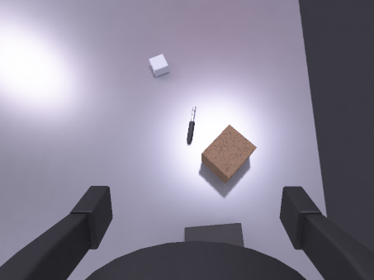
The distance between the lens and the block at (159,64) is 44.3 cm.
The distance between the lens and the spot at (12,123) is 44.8 cm.
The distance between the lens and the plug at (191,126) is 41.7 cm.
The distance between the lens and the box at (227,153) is 35.1 cm.
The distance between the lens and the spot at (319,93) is 125.3 cm.
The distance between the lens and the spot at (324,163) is 114.9 cm.
